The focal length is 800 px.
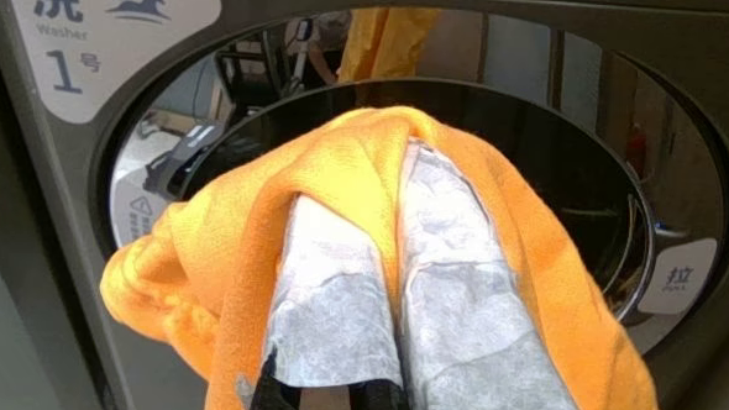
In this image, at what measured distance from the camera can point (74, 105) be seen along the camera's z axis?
0.61m

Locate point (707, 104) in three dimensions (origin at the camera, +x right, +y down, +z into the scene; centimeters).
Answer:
(23.6, -7.0, 57.1)

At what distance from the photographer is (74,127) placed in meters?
0.63

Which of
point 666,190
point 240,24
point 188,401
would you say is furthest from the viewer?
point 188,401

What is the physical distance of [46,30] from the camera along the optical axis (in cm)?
55.4

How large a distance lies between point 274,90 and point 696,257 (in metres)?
0.39

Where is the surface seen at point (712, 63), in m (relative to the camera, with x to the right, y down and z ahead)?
(0.227, -0.093, 0.541)

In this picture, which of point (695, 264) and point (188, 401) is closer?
point (695, 264)

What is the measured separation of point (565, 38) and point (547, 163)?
5.14 inches

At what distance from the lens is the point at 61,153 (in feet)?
2.15

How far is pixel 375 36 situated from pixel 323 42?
0.04m

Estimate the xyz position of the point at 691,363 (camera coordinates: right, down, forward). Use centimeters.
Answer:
(33.4, 16.3, 84.8)

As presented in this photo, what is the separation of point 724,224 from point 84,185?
53.8cm

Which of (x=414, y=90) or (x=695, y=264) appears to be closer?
(x=414, y=90)

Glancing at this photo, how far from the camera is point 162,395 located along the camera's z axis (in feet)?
3.18

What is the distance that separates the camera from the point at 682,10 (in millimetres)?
508

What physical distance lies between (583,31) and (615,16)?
0.070 ft

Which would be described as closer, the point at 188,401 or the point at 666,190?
the point at 666,190

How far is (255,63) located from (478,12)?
15.9 cm

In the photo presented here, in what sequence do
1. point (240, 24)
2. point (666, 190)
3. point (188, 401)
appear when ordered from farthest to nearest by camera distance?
1. point (188, 401)
2. point (666, 190)
3. point (240, 24)

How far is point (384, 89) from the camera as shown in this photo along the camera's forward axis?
580 mm

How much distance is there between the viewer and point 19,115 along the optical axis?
65.3cm

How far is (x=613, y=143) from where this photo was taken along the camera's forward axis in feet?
2.01
